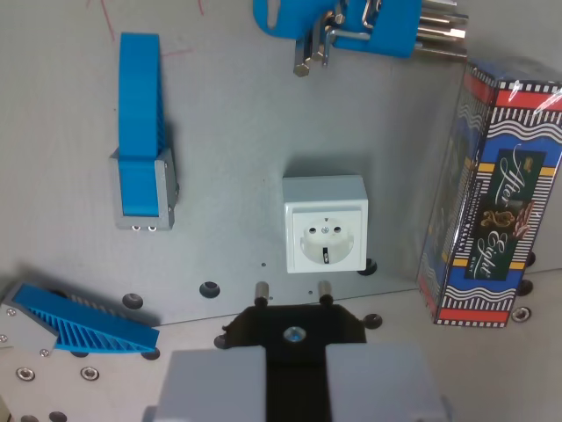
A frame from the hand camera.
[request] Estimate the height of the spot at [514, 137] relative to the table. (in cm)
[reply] Its height is 5.9 centimeters.
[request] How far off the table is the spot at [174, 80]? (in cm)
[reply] Its height is 0.0 centimeters.
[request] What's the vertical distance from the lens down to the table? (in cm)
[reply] The camera is at 39.0 centimeters.
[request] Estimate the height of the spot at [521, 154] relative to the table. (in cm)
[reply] It's 5.9 centimeters up.
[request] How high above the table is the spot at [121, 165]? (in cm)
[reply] It's 3.8 centimeters up.
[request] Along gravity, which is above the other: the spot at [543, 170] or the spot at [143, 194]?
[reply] It's the spot at [543, 170].
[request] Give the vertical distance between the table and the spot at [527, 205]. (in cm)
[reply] Its height is 6.0 centimeters.
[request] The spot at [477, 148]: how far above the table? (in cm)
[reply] It's 5.7 centimeters up.
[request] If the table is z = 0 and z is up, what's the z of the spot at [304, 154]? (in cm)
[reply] It's 0.0 centimeters up.
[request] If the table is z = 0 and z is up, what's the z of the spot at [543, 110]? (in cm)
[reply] Its height is 6.0 centimeters.
